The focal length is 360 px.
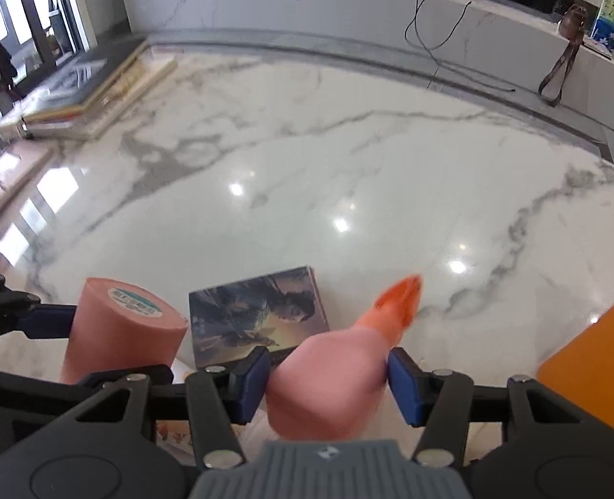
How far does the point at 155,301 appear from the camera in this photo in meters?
0.178

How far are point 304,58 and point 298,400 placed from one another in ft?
5.044

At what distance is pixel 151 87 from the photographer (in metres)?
0.479

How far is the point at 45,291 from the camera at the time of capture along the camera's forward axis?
27.1cm

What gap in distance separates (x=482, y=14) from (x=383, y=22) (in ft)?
1.425

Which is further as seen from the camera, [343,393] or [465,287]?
[465,287]

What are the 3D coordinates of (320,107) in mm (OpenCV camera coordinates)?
(14, -167, 405)

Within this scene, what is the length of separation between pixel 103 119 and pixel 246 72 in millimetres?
211

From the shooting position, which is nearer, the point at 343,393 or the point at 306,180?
the point at 343,393

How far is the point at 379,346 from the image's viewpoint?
0.139m

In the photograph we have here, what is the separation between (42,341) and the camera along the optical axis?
0.241 m

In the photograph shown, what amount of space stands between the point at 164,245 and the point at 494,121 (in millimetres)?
397

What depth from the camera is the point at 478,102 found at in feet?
3.822

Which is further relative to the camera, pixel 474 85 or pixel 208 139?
pixel 474 85

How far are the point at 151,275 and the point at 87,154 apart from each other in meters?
0.239

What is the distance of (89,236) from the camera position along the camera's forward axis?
305 millimetres

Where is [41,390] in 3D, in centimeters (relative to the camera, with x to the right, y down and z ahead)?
(-9.0, 4.5, 9.0)

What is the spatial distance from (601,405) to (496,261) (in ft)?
0.526

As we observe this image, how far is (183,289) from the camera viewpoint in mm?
266

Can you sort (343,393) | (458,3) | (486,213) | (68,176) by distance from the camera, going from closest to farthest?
(343,393), (486,213), (68,176), (458,3)

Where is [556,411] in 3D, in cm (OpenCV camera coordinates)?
(5.9, 3.8, 6.4)

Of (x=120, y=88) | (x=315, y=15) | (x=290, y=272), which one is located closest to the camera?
(x=290, y=272)

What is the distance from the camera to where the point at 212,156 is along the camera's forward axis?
359mm
